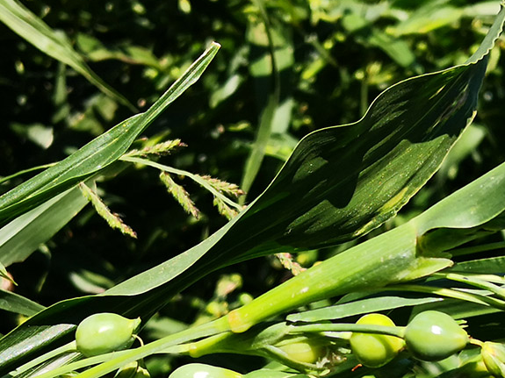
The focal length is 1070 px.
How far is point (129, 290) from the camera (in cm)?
18.8
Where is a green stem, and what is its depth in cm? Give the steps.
Position in the image: (349, 328)
Edge pixels: (290, 327), (404, 330)
Size in pixels = sqrt((404 - 290)^2 + (330 - 327)^2) = 114 px
Actual size: about 1.7 cm
Depth = focal length * actual size / size in pixels = 1070 * 1.7 / 114 = 16.0 cm
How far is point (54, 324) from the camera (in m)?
0.196
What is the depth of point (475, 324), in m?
0.207
